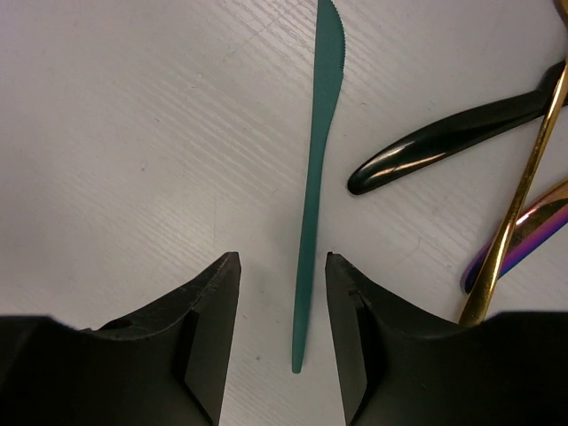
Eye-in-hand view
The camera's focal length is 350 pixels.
- pixel 237,206 range from camera: 0.178 m
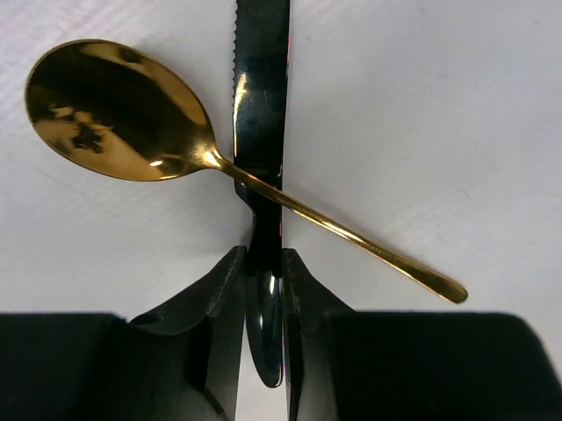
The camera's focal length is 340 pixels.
- the gold spoon near 124,109 range from camera: 0.108 m
